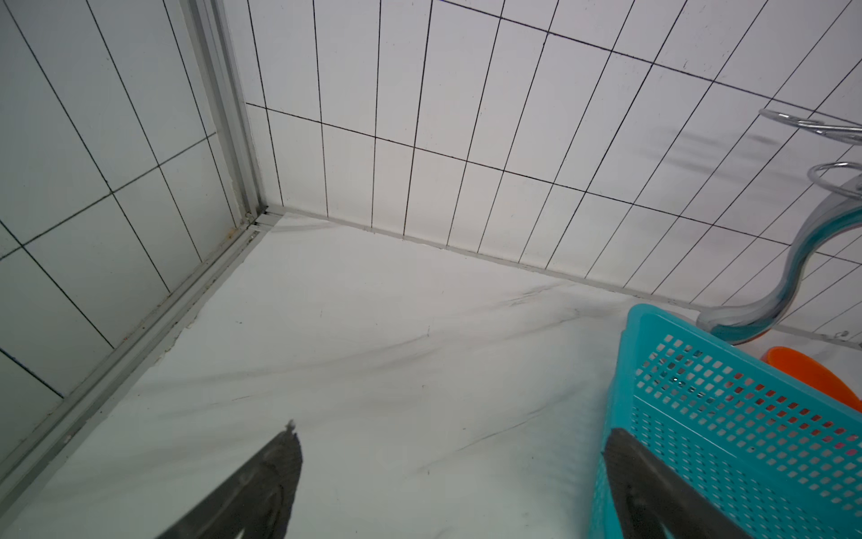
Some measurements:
To line up with the teal basket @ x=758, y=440, the gripper must shift right.
The remaining forward travel before the fingers are even with the teal basket is 15.2 cm.
In the end effector's frame, the teal basket's up/down displacement from the approach line is 21.7 cm down.
